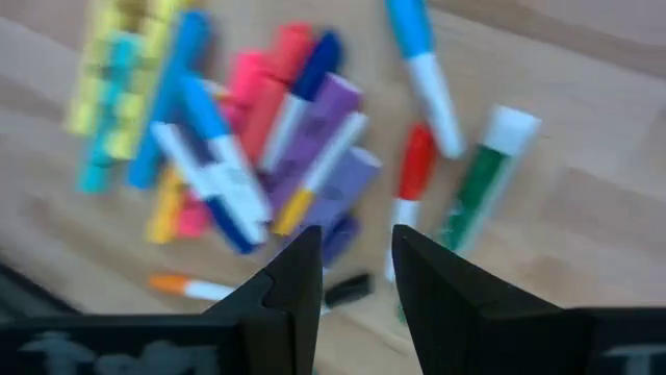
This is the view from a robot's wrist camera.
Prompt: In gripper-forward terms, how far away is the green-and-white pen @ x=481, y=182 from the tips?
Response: Approximately 4.9 cm

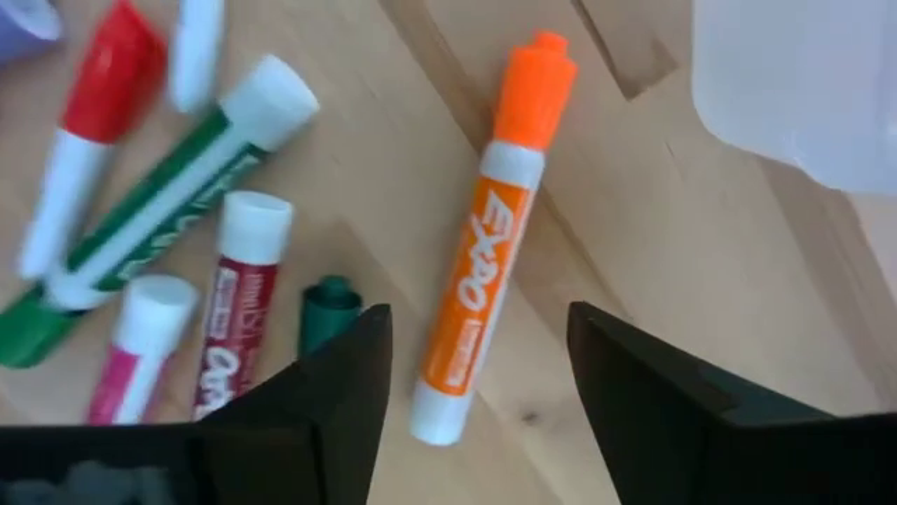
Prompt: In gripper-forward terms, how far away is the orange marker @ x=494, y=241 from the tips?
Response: Approximately 2.2 cm

